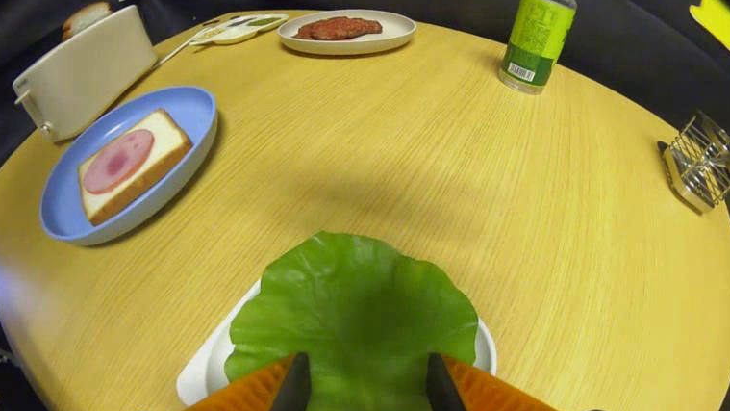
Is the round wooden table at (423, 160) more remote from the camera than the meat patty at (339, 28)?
no
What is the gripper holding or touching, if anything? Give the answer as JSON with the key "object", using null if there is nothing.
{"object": "green leaf"}
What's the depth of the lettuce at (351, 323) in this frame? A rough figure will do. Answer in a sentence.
It's about 151 mm away.
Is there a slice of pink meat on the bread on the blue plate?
Yes, there is.
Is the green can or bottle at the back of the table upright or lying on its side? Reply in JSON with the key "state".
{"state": "upright"}
